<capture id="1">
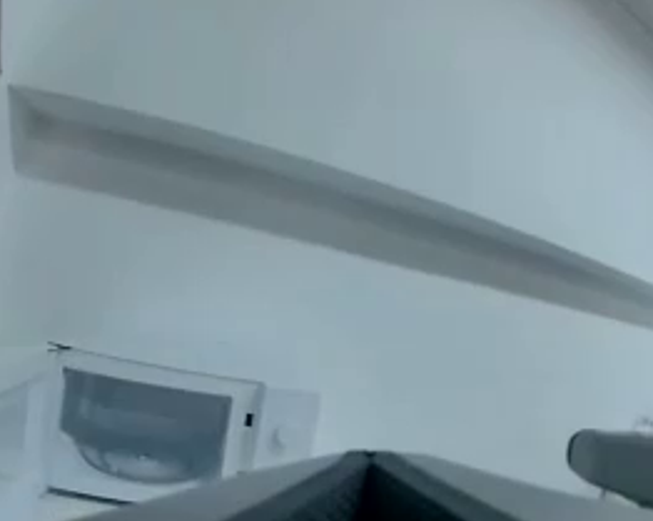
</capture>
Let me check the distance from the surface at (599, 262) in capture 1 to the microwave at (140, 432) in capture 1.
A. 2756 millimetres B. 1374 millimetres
B. 1374 millimetres
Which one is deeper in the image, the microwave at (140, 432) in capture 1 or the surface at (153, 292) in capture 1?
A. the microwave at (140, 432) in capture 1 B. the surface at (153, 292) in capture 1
B. the surface at (153, 292) in capture 1
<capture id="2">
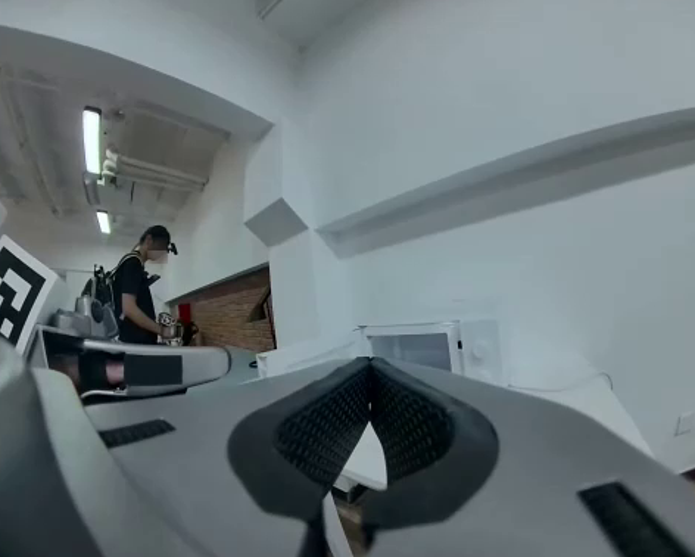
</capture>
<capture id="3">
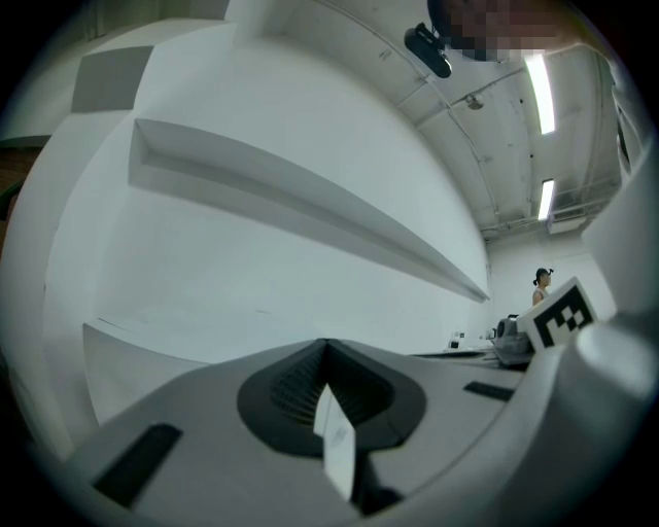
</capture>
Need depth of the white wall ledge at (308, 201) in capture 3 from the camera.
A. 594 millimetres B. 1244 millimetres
A. 594 millimetres
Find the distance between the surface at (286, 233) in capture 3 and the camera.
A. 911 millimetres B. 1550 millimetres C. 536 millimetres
C. 536 millimetres
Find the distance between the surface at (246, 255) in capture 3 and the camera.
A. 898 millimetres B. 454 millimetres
B. 454 millimetres
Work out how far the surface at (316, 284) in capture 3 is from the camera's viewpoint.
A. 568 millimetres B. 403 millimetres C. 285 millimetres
A. 568 millimetres
